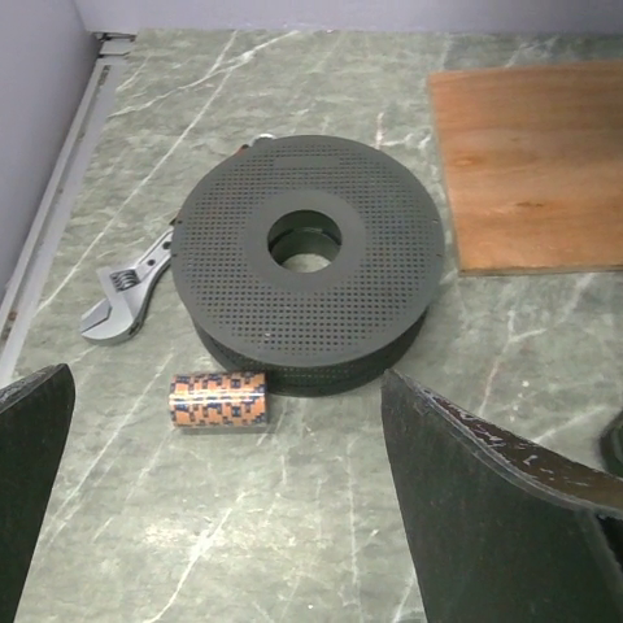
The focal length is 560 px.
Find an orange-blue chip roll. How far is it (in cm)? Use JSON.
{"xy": [216, 401], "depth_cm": 39.4}
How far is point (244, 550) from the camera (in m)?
0.39
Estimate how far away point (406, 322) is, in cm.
37.3
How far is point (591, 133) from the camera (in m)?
0.49
